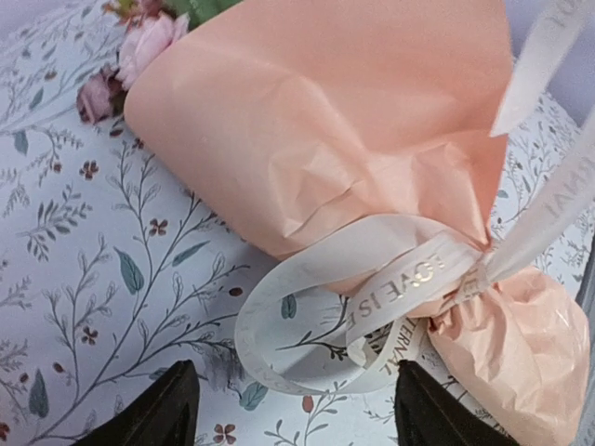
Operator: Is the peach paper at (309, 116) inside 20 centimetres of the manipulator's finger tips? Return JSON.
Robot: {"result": true}
